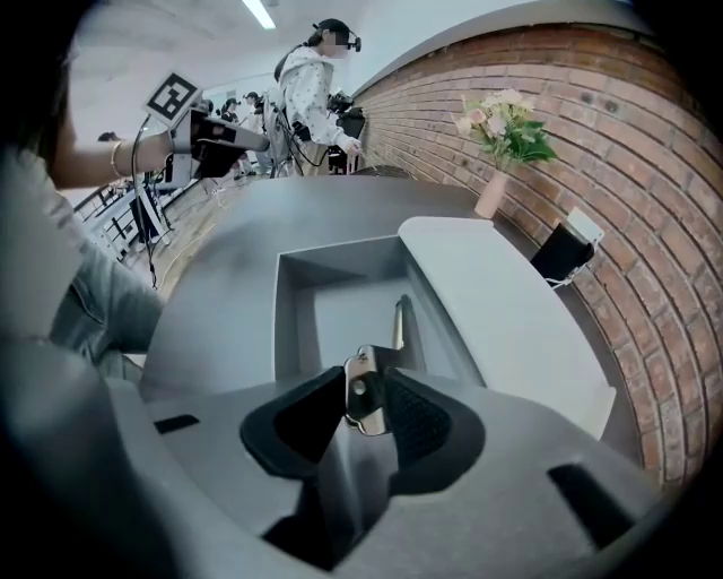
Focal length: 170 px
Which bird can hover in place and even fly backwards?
The hummingbird can hover and fly backwards.

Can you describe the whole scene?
A gripper with black fingertips holds a shiny metal object over a grey, open-topped box on a grey table. A vase of flowers stands beside a brick wall on the right. People are in the room beyond, including one standing in a black cap and a light patterned top.

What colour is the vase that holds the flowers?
Pink

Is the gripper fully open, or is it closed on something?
Closed on a metal object

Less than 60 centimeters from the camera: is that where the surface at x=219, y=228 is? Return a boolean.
True

